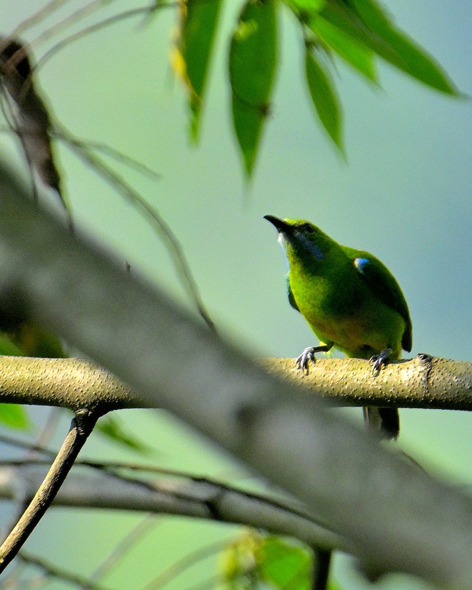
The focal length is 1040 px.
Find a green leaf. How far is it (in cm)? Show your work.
Location: (324, 98)
Opposite edges: (307, 47), (342, 153)
Span in the image = sqrt((342 - 307)**2 + (153 - 47)**2) = 112 px
Real span ~ 6.4 cm
Depth = focal length * real span / span in the image = 1040 * 6.4 / 112 = 59.4 cm
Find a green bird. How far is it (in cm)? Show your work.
Location: (345, 304)
Opposite edges: (296, 221), (398, 429)
Span in the image = sqrt((398 - 296)**2 + (429 - 221)**2) = 232 px
Real span ~ 17.2 cm
Depth = focal length * real span / span in the image = 1040 * 17.2 / 232 = 77.1 cm
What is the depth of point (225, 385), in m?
0.297
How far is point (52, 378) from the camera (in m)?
0.503
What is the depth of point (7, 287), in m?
0.299
